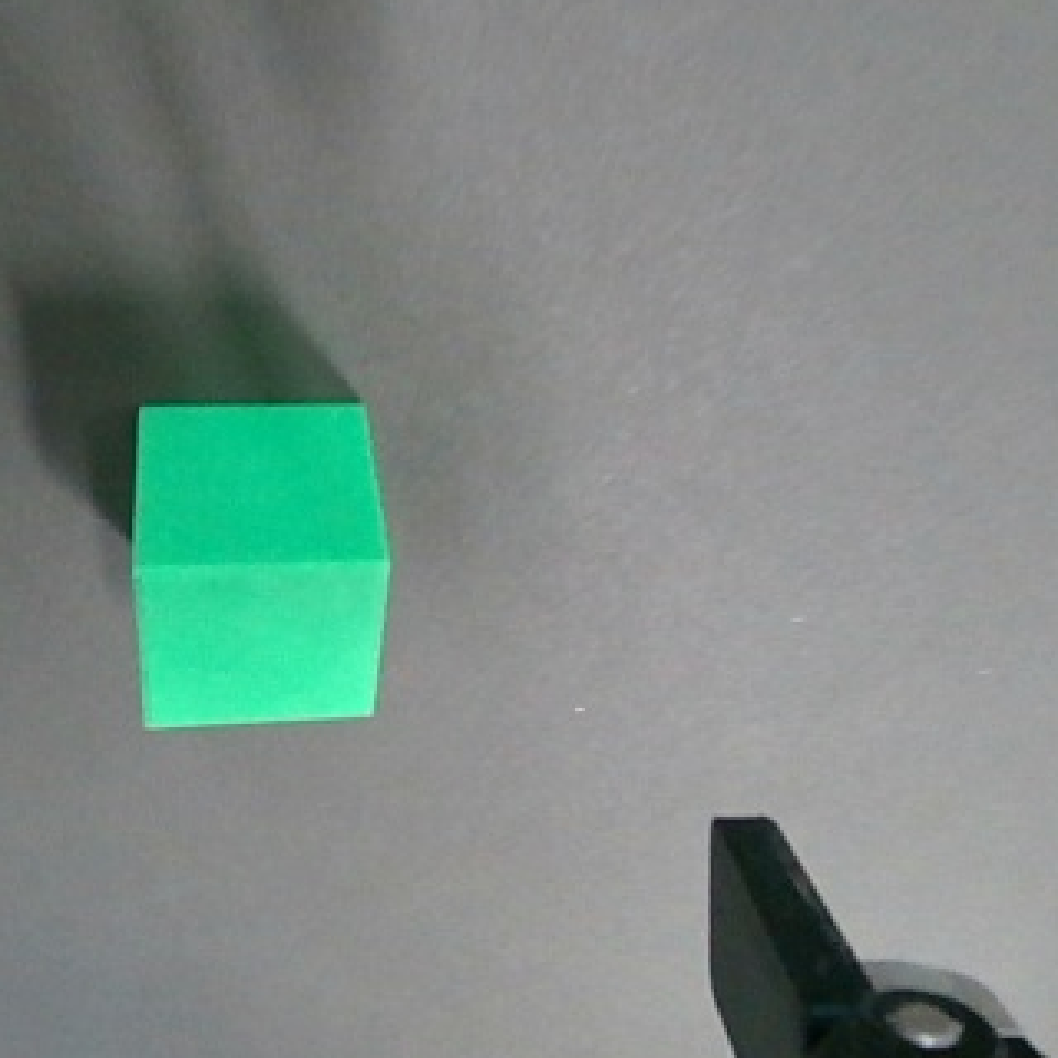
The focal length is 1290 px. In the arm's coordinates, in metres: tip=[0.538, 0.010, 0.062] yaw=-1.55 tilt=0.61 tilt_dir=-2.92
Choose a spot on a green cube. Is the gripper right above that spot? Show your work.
Green cube: pixel (262, 563)
Going straight down, the gripper lands at: (315, 689)
Error right in the picture ≈ -0.005 m
Error up in the picture ≈ 0.027 m
Picture right, in the arm's axes = (cos(yaw), sin(yaw)) = (cos(-1.55), sin(-1.55)) = (0.021, -1.000)
Picture up, in the arm's axes = (-sin(yaw), cos(yaw)) = (1.000, 0.021)
Move = error right × picture right + error up × picture up = -0.005 × (0.021, -1.000) + 0.027 × (1.000, 0.021) = (0.027, 0.006) m
Goal = tip + move = (0.538, 0.010) + (0.027, 0.006) = (0.565, 0.016) m
Distance to move = √(0.027² + 0.006²) = 0.028 m
Lined up (within 0.02 m)? 0.028 ≥ 0.02, so no
